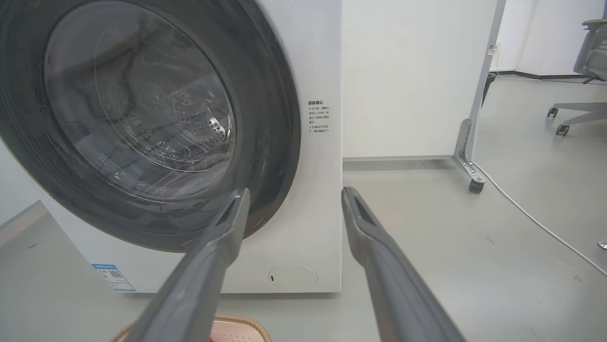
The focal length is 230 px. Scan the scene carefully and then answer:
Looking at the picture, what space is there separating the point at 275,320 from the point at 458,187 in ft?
2.931

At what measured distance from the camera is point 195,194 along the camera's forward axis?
42.9 cm

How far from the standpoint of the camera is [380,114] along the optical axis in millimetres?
962

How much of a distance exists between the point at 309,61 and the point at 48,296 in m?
1.001

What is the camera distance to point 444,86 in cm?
88.0

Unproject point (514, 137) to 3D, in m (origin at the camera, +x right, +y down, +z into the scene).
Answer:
(1.245, -0.302, 1.323)

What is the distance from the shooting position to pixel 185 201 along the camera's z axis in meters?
0.432

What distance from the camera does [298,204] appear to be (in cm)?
44.6

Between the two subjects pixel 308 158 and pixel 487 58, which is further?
pixel 487 58

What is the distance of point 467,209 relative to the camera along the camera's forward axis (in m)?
0.845

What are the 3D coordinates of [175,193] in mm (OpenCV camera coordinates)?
(-241, 9, 436)

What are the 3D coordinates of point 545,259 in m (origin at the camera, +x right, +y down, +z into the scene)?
(0.684, 0.199, 0.622)

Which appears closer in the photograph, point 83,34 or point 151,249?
point 83,34

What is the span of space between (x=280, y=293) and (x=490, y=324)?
50.4 centimetres

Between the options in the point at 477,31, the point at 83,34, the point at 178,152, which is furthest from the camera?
the point at 477,31

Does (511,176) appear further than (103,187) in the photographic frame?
Yes

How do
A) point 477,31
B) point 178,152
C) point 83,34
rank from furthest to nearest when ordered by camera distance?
point 477,31, point 178,152, point 83,34

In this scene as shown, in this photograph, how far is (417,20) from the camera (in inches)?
30.39

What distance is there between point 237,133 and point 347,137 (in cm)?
73.8

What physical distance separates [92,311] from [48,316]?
0.137 m

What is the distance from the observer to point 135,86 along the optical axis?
14.88 inches

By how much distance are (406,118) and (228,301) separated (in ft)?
3.056

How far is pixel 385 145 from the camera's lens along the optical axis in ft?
3.394
